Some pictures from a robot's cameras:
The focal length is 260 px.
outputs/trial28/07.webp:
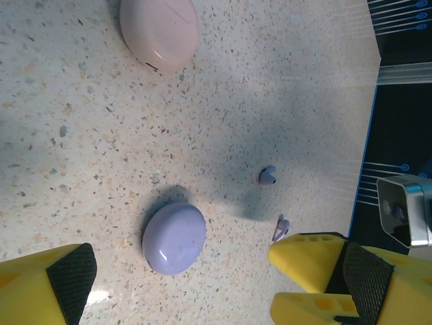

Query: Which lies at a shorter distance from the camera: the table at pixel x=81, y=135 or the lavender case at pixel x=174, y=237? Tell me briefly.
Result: Looks like the table.
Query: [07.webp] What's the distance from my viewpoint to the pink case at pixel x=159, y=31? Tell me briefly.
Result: About 13.9 cm from the camera.
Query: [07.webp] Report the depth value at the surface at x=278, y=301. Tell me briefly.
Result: Estimated at 15.2 cm.
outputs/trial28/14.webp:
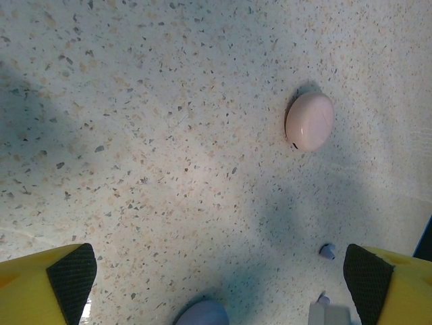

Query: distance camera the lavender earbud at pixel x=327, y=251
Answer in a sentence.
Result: I'd estimate 31.3 cm.
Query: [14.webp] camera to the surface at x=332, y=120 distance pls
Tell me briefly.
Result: Somewhere near 22.1 cm.
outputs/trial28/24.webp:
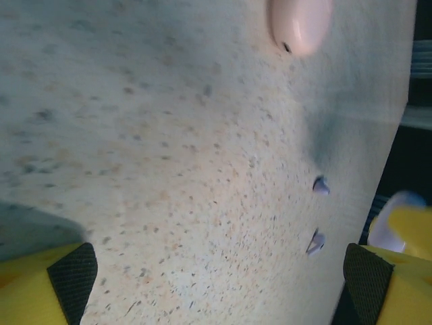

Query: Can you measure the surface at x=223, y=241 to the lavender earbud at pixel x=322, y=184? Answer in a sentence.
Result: They're about 15.5 cm apart.
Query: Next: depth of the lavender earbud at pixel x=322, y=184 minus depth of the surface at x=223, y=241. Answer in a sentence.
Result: The lavender earbud at pixel x=322, y=184 is 10.9 cm farther back.
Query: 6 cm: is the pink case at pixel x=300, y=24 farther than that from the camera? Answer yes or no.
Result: yes
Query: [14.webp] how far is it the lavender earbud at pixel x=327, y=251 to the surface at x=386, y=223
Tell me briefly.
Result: Around 22.6 cm.
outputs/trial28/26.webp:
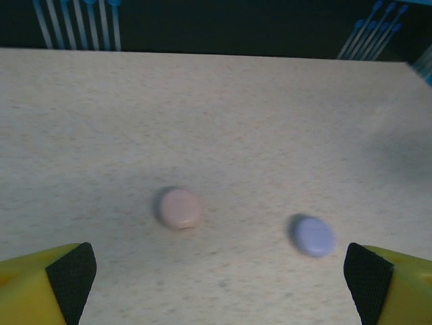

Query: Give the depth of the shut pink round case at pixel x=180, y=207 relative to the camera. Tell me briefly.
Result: Estimated at 29.5 cm.
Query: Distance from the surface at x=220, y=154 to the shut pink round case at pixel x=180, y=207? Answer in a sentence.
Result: It comes to 11.4 cm.
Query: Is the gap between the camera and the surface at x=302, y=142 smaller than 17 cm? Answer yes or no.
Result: no
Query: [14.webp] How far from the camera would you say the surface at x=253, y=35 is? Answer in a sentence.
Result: The surface at x=253, y=35 sits about 17.3 cm away.
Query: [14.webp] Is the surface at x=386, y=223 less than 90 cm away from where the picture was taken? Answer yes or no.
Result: yes
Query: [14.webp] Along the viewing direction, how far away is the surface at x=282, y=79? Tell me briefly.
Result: 20.0 cm or so.
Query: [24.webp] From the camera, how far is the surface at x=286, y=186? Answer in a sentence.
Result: That's 22.2 cm.
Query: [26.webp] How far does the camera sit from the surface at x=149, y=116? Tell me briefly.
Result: 39.5 cm.
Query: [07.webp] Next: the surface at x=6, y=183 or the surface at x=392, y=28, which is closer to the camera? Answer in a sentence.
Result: It looks like the surface at x=6, y=183 is nearer.
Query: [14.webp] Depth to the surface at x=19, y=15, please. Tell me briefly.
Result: About 10.0 cm.
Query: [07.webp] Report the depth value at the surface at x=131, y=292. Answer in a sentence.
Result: The depth is 17.2 cm.
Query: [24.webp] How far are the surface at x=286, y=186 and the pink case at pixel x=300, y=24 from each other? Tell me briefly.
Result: Close to 12.7 cm.
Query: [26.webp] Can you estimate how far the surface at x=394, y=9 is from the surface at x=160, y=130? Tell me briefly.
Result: Somewhere around 57.5 cm.
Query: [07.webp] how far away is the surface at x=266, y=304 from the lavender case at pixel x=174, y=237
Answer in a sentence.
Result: The distance is about 23.7 cm.
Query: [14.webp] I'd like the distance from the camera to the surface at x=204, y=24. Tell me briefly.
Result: Maybe 14.9 cm.
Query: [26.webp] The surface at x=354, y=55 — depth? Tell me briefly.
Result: Estimated at 63.6 cm.
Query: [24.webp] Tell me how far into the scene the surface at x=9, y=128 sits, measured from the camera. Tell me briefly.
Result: About 7.0 cm.
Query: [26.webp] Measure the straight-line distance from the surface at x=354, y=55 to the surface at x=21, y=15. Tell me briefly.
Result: Roughly 68.0 cm in a straight line.
